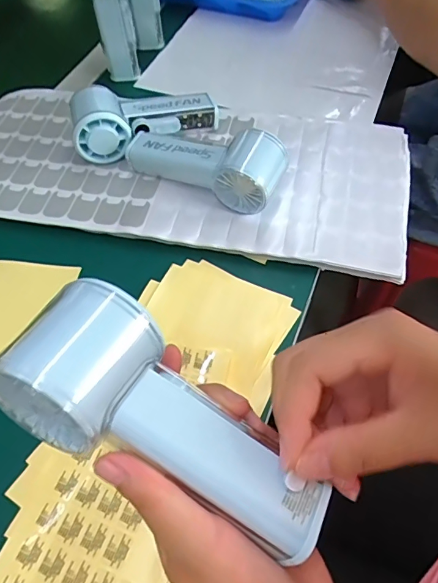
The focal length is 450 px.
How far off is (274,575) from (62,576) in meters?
0.161

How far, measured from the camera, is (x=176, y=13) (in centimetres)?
69.0

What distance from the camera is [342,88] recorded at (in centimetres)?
54.6

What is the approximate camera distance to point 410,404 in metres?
0.188

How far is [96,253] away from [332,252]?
0.718ft

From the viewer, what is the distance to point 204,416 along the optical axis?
19.8 centimetres

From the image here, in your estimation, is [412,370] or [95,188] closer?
[412,370]

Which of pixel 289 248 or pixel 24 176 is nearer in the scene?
pixel 289 248

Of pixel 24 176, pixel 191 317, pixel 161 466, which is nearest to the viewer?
pixel 161 466

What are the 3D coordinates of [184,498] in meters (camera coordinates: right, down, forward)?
(-0.014, 0.084, 0.182)

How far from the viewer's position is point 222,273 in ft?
1.338

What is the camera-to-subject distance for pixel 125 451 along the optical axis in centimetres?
18.7

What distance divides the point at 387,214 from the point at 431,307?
0.888 metres

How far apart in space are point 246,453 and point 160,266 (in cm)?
24.5

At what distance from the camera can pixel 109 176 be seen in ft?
1.540

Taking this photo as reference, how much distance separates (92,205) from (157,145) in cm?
8.8

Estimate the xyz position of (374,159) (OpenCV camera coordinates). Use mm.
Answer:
(162, -137, 466)

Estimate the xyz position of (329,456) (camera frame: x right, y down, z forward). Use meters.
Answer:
(0.046, 0.069, 0.187)

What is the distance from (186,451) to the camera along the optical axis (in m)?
0.190

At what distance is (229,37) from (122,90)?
0.562 feet

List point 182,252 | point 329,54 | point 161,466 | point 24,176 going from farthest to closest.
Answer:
point 329,54 > point 24,176 > point 182,252 > point 161,466

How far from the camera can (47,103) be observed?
0.541 m

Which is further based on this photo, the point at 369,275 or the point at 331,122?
the point at 331,122
